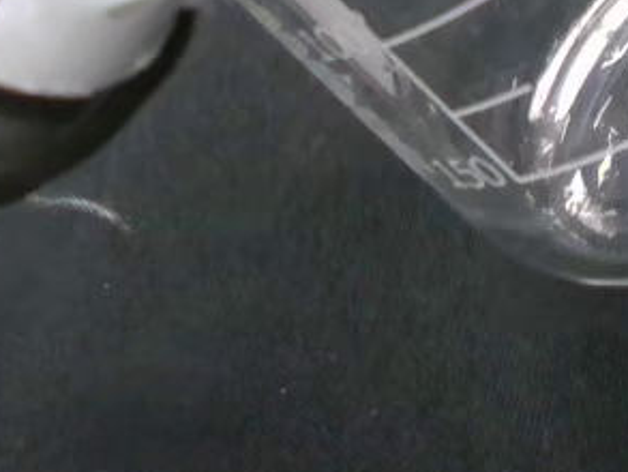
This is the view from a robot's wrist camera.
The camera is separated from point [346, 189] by 17.7 centimetres.
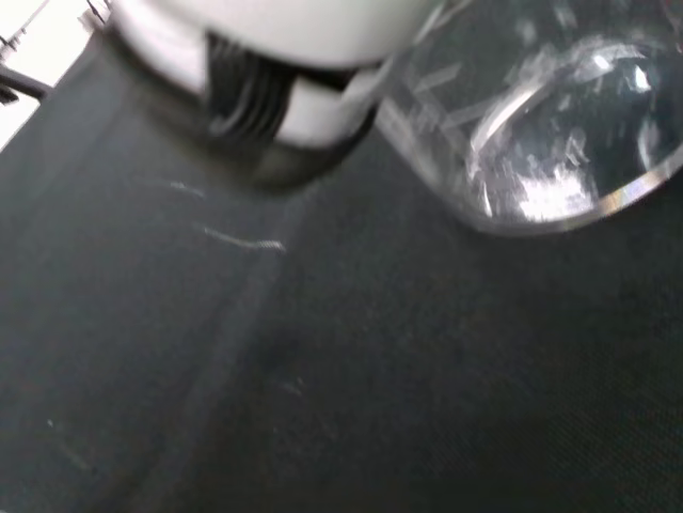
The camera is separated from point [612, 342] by 11.3 centimetres.
